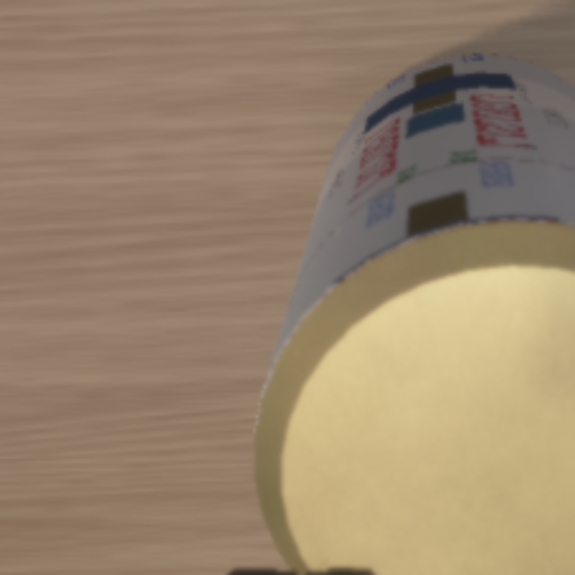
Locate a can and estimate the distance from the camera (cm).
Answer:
(505, 378), 13.8 cm

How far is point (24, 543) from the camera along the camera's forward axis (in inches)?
11.80

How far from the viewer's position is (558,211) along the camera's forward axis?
0.457ft

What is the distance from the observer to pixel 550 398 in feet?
0.453

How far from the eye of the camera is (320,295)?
144 mm

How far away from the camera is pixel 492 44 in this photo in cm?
24.4

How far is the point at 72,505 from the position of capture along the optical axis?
29.4cm
